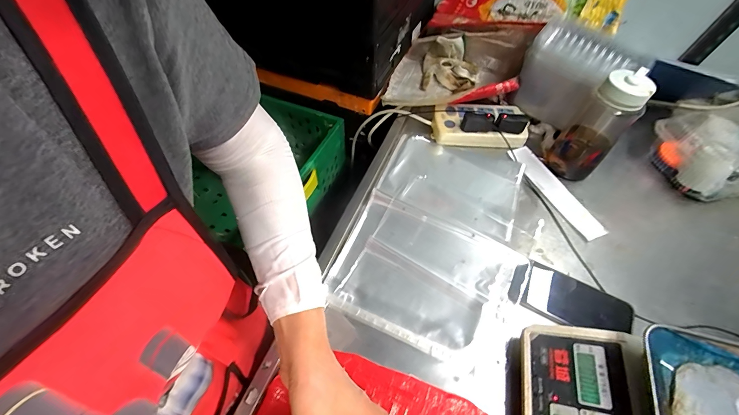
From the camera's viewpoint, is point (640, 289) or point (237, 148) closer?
point (237, 148)

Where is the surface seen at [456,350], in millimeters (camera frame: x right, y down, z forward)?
(117, 192, 438)

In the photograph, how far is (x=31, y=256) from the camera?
0.475 feet

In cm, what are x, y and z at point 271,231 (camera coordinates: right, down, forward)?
(-9.2, 2.3, 30.6)

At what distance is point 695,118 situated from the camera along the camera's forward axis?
1.933 ft

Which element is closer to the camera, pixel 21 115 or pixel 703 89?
pixel 21 115

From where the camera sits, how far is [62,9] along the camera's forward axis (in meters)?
0.14

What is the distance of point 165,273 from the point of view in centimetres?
19.1

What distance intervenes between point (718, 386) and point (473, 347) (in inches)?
9.57

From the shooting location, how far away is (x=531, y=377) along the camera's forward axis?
1.281ft

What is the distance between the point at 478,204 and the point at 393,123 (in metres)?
0.26

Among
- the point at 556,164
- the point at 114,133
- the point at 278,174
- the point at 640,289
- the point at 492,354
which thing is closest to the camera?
the point at 114,133

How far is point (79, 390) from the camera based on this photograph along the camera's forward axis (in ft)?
0.53

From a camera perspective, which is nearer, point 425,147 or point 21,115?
point 21,115

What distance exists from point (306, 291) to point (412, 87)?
60.3cm

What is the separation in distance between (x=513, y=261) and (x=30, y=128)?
536 millimetres

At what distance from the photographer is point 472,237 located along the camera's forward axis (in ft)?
1.72

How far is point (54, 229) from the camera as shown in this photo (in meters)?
0.15

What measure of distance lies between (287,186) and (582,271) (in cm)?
46.8

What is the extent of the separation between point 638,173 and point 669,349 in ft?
1.42

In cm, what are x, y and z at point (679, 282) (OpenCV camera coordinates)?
(48.3, 11.7, 50.8)

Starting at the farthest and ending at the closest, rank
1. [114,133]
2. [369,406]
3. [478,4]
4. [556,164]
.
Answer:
1. [478,4]
2. [556,164]
3. [369,406]
4. [114,133]

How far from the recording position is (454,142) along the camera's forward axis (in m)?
0.66
